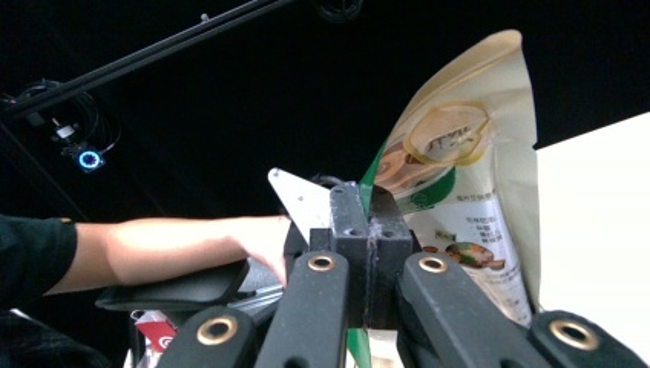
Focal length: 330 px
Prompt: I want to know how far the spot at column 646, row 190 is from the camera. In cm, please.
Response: 38.0 cm

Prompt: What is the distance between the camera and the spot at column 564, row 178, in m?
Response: 0.440 m

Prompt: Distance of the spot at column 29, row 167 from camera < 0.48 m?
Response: no

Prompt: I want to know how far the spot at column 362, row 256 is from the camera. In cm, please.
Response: 8.0 cm

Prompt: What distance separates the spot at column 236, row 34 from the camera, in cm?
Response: 89.5 cm

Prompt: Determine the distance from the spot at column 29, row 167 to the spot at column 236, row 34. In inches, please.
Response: 30.7 in

